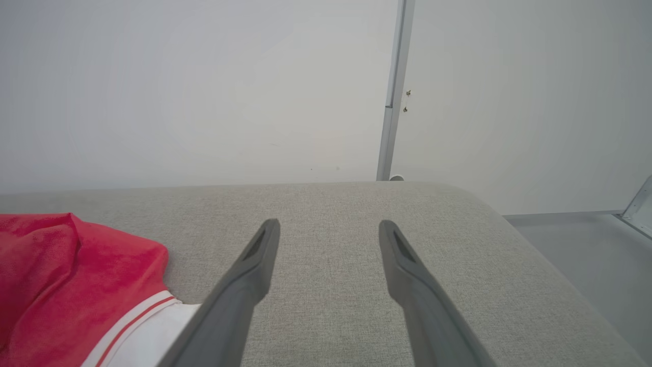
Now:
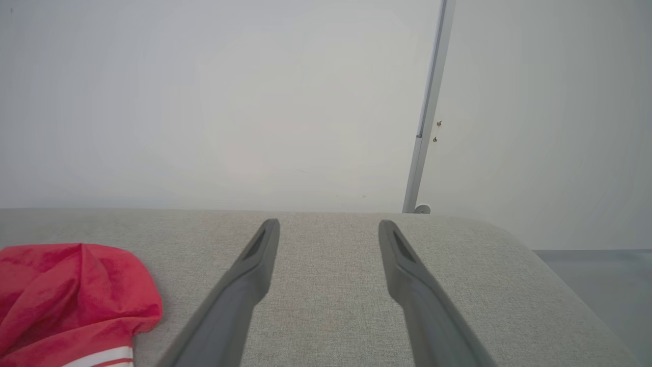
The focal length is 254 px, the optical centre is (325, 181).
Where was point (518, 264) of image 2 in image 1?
[477, 217]
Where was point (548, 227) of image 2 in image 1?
[515, 192]
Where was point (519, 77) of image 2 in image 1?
[484, 44]
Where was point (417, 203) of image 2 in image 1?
[392, 171]
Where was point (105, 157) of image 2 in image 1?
[69, 137]
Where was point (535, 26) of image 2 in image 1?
out of view
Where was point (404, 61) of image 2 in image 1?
[371, 28]
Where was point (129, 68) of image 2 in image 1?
[86, 40]
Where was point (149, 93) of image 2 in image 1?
[109, 66]
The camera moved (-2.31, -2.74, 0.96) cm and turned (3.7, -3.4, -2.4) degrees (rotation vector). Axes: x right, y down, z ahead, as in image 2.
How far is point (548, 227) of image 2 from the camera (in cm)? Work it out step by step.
In image 1: (515, 192)
Lens distortion: small
With the camera's turn undone = (515, 192) rotated by (-3.7, 3.4, 2.4) degrees = (540, 218)
Parallax in y = 218 - 227 = -9 px, too small to triangulate
Depth ~ 73.1 cm
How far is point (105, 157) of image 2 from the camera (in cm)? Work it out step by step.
In image 1: (69, 137)
Lens distortion: too large to triangulate
Depth ~ 52.9 cm
